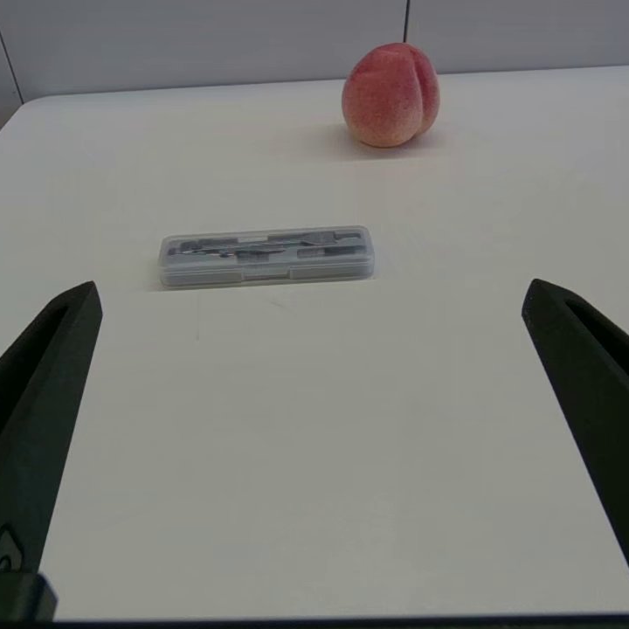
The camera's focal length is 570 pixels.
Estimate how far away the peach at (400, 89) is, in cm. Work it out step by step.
Actual span: about 7.4 cm
Edge pixels: (344, 118), (434, 73)
Span in the image = sqrt((434 - 344)^2 + (118 - 73)^2) = 101 px
Depth = focal length * actual span / span in the image = 570 * 7.4 / 101 = 41.8 cm
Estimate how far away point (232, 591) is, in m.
0.198
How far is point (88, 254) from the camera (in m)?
0.364
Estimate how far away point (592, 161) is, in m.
0.427
